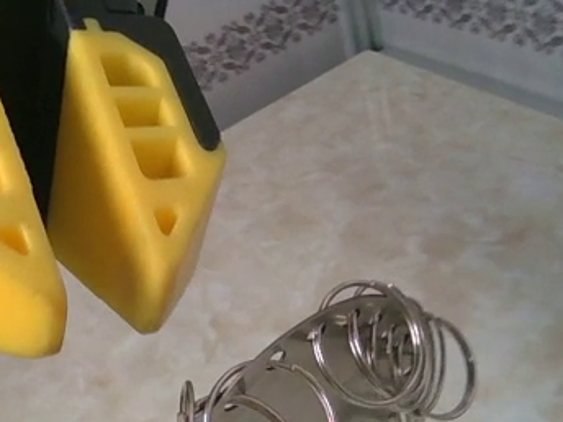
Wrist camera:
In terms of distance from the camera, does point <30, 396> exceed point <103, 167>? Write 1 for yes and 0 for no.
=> 1
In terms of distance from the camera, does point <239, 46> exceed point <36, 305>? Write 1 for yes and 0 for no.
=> 1
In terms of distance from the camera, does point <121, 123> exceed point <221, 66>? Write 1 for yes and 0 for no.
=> 0
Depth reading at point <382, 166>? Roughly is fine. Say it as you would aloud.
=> sixty-nine centimetres
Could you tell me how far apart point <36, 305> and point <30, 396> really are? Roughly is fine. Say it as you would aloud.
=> fifty-one centimetres
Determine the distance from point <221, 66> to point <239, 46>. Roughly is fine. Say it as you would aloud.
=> three centimetres
